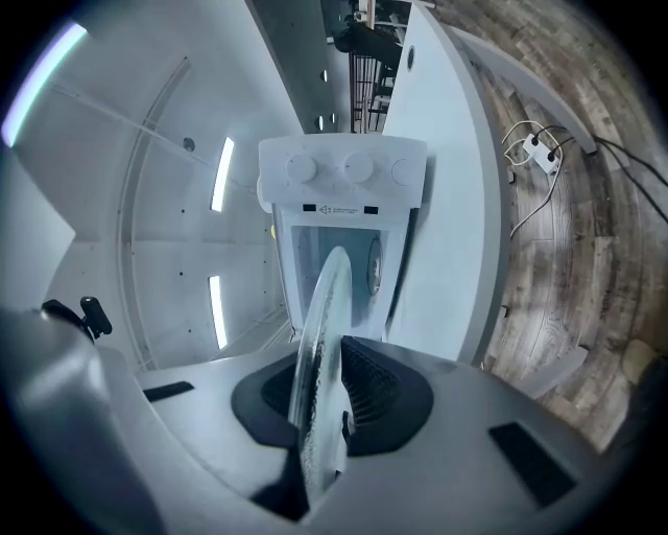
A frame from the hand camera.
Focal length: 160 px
Camera-to-pixel column 209, row 181 range (centimeters)? Roughly is fine.
218 cm

How far does pixel column 241, row 345 lie from the point of view of this shot (centimeters)? Roughly is fine.
308 cm

Is the distance from the camera to pixel column 194, row 203 greater than the distance to pixel column 354, row 366?
Yes

delta depth pixel column 211, row 216 vs pixel column 353, row 210 (centimeters)? Roughly is fine.
223 cm

Estimate depth: pixel column 379, row 294. Use centimeters. Roughly is fine.
31 cm

Give me the direct distance from pixel column 379, row 294 to pixel column 354, row 366. Use centimeters. Roughly is fine.
23 cm

